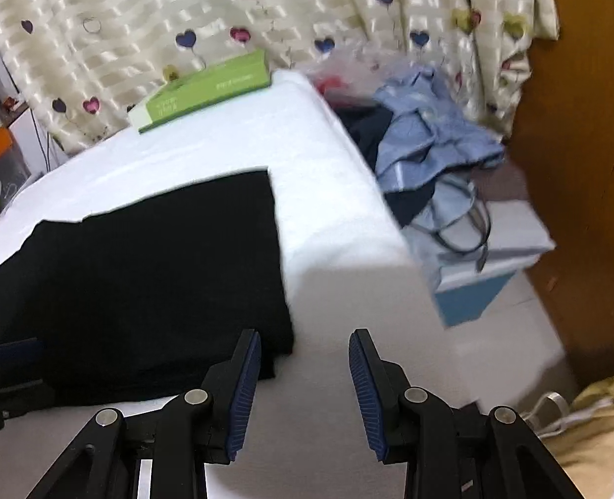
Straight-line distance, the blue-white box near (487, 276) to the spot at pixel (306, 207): 19.5 in.
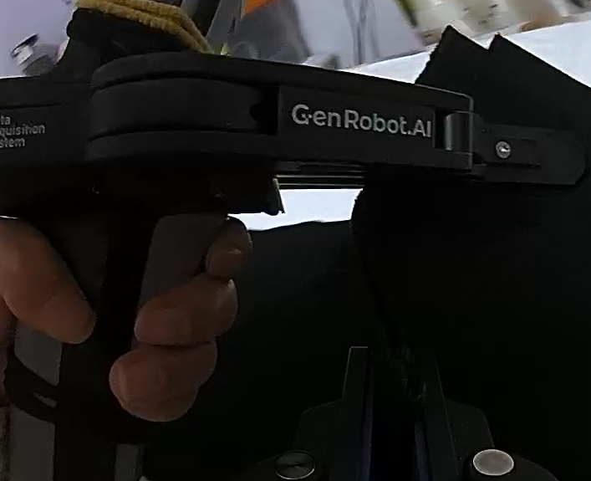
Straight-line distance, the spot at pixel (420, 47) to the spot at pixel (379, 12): 3.6 in.
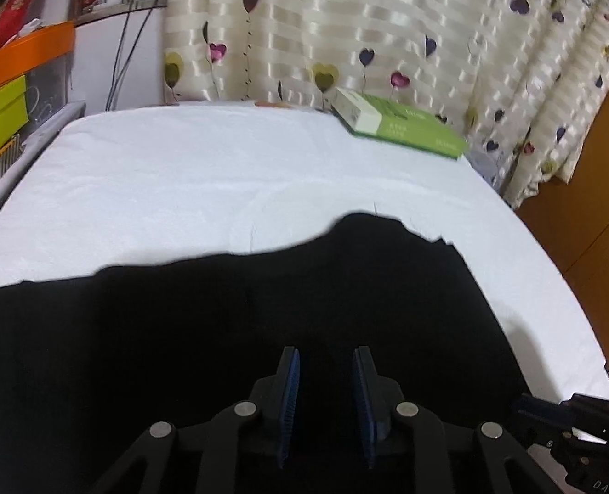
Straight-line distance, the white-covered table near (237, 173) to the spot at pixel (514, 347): 12.3 in.
